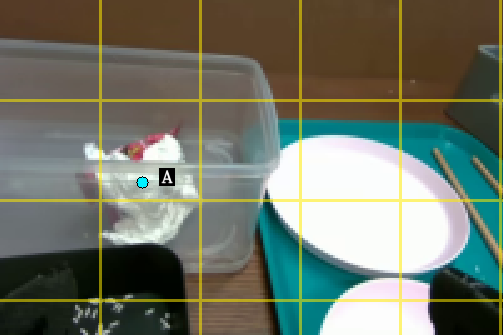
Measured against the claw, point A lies left.
